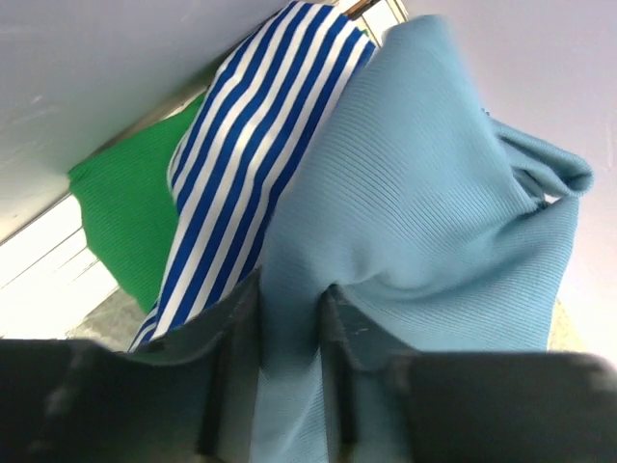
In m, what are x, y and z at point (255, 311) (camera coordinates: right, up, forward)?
(-0.016, -0.024, 0.116)

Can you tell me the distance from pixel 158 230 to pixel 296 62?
0.341 feet

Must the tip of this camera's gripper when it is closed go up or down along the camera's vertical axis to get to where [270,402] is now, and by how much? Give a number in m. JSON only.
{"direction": "down", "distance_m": 0.041}

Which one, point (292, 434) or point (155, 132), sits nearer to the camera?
point (292, 434)

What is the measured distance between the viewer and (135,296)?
183mm

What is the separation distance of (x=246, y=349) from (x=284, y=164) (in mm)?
102

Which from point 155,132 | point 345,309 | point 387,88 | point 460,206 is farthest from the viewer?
point 155,132

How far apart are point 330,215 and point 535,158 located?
12.3 centimetres

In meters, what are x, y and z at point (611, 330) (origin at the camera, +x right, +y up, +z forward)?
(0.252, -0.080, 0.309)

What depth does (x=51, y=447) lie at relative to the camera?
0.031m

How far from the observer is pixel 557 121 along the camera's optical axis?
221 millimetres

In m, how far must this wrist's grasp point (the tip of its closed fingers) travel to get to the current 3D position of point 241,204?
0.048

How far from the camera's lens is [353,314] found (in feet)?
0.323

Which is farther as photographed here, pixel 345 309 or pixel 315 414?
pixel 315 414

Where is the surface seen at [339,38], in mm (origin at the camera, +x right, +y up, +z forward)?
(16, 96, 183)

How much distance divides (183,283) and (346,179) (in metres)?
0.097

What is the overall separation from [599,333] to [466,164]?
284 millimetres

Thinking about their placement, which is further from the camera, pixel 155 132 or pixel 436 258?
pixel 155 132

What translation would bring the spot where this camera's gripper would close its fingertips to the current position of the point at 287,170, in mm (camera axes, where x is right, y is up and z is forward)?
(-3, 48, 31)

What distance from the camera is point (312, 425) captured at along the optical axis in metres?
0.138

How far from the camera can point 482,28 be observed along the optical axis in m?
0.219

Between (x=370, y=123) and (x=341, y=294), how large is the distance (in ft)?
0.183

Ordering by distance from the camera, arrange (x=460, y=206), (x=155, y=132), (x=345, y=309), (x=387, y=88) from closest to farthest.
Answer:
(x=345, y=309)
(x=387, y=88)
(x=460, y=206)
(x=155, y=132)

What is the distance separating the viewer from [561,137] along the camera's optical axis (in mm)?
226

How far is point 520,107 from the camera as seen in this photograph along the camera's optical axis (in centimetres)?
23.4

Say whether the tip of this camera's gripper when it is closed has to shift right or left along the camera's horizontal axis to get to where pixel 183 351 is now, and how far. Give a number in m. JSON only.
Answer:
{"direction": "left", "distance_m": 0.017}

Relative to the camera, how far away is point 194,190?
0.570ft
